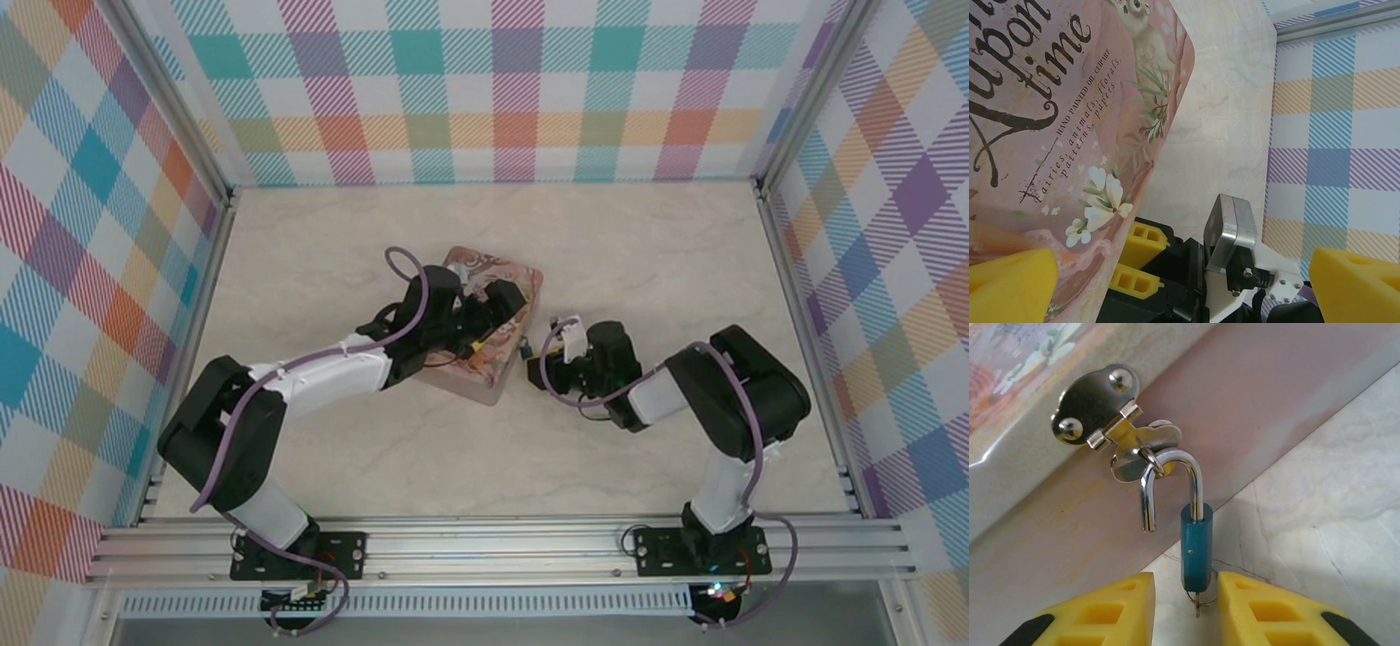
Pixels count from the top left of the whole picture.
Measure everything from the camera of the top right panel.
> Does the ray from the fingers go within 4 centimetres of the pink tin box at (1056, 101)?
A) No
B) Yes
A
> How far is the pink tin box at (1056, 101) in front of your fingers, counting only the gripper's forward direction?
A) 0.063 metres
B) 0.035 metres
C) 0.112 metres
B
